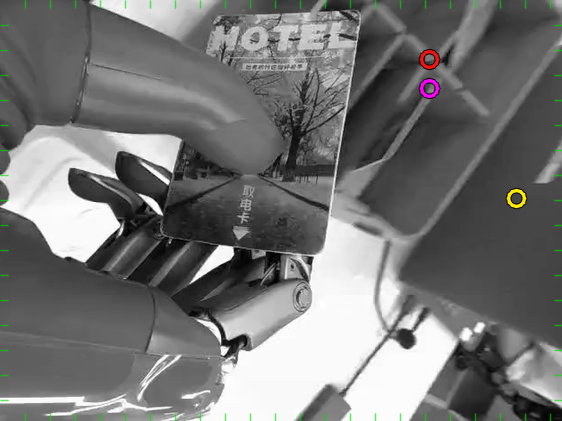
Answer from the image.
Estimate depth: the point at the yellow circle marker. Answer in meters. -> 0.38 m.
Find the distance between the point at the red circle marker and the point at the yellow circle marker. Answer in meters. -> Roughly 0.22 m.
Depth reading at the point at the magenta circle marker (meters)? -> Looks like 0.25 m.
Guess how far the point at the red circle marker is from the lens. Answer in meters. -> Close to 0.24 m.
